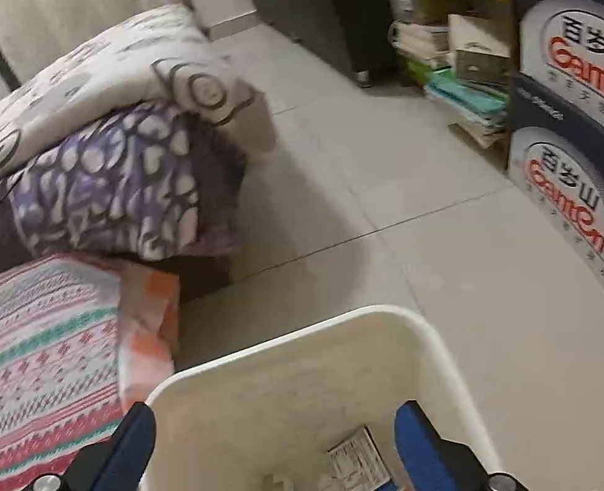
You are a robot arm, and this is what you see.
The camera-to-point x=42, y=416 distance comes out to 26.4 cm.
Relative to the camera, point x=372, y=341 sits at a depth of 27.8 cm.
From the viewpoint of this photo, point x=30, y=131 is 44.4 cm away.
